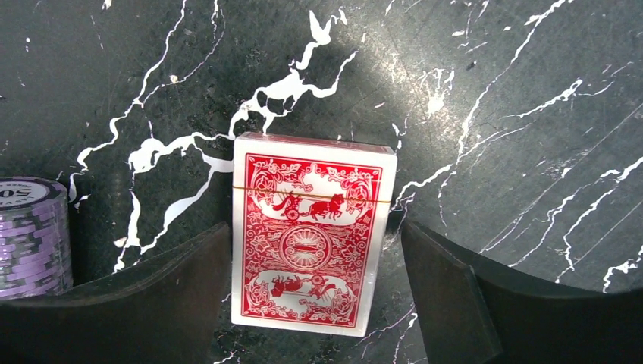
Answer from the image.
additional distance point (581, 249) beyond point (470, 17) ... 3 centimetres
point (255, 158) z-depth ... 13 centimetres
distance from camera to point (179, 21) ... 13 centimetres
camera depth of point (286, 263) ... 15 centimetres
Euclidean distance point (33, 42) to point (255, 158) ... 11 centimetres
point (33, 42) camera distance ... 14 centimetres
